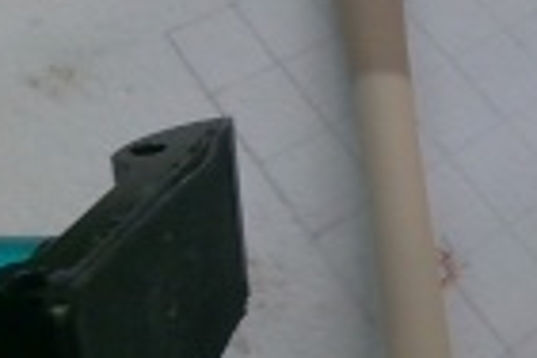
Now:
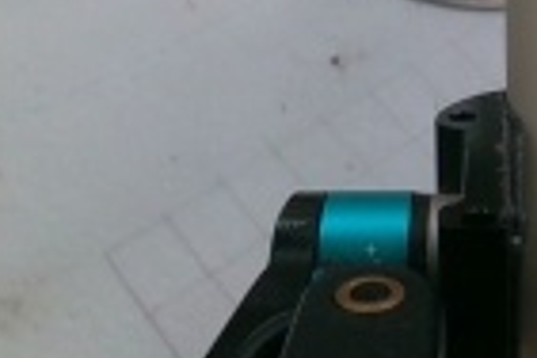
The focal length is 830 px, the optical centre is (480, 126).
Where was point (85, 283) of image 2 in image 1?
[144, 59]
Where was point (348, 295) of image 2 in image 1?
on the gripper
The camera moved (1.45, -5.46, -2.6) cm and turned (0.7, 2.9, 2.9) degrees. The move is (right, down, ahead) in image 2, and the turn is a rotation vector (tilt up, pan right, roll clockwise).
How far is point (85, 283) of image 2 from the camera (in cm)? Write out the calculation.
In image 1: (144, 59)
Lens distortion: small
With the camera's turn undone = (144, 59) rotated by (-0.7, -2.9, -2.9) degrees = (92, 86)
Disparity in y = 86 - 283 = -197 px
Pixels from centre = 86 - 126 = -40 px
Depth = (focal length * move down - pixels from centre * move ahead) / disparity = (830 * (-5.46) - (-40) * (-2.6)) / (-197) = (-4531.8 - 104) / (-197) = -4635.8 / (-197) = 23.5 cm
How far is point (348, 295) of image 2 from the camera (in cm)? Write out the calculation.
In image 1: it moves with the camera, so can't triangulate
Estimated depth ~ 6.8 cm
